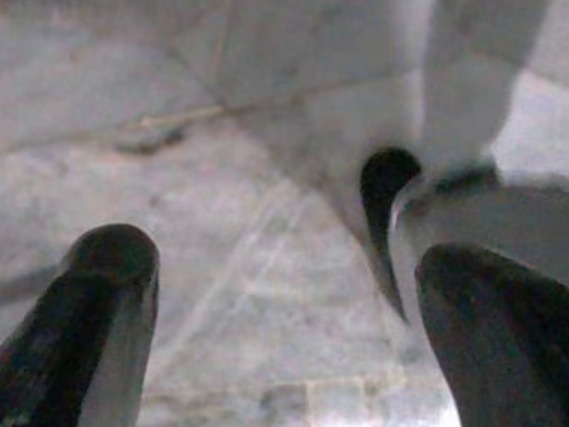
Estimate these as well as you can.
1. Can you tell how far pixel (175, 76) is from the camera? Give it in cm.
62.7 centimeters.
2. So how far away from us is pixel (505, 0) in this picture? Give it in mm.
589 millimeters.
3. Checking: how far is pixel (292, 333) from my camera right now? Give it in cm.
64.9 centimeters.
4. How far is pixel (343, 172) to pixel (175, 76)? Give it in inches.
8.2 inches.
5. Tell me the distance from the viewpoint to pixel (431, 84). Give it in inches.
23.7 inches.
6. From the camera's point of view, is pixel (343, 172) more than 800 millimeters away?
No.
